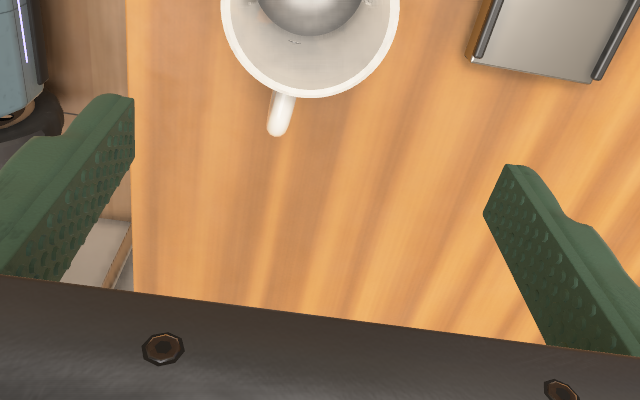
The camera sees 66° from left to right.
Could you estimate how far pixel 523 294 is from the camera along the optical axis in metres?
0.132

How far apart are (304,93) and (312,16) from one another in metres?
0.081

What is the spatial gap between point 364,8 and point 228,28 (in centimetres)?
9.2

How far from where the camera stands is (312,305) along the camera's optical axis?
1.415ft

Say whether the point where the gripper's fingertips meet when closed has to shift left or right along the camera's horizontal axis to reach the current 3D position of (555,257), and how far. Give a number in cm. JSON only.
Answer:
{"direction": "right", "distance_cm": 5.6}

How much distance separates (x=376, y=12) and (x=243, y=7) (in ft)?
0.214

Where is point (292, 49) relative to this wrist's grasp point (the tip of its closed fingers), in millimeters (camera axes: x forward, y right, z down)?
(120, -16, -70)

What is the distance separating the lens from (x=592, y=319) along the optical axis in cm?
10.5

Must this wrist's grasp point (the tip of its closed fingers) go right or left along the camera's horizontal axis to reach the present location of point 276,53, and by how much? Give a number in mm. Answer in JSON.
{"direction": "left", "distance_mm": 23}

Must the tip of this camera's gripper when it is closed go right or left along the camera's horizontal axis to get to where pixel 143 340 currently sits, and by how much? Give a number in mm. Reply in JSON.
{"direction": "left", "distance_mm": 21}

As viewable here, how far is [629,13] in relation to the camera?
0.278 m

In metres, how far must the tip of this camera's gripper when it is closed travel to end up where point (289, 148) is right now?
0.195

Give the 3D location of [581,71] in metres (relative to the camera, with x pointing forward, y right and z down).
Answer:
(0.302, 0.159, -0.078)

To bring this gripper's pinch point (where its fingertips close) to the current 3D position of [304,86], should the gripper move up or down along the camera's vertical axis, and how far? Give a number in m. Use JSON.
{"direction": "up", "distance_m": 0.041}

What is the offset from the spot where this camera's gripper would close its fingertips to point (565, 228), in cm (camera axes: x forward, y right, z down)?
(-2.7, 6.1, 1.9)

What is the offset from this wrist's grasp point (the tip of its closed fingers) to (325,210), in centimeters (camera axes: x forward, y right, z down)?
(22.2, 0.4, 2.0)

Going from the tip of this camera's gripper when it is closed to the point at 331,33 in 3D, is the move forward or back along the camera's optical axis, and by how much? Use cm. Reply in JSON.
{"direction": "forward", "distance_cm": 13.9}

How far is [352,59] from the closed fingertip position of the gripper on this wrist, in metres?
0.109

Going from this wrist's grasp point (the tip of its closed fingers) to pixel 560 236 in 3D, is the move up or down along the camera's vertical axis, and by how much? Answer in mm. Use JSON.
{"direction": "down", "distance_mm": 21}

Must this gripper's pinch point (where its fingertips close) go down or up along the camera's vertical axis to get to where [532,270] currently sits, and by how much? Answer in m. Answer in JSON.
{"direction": "down", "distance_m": 0.031}
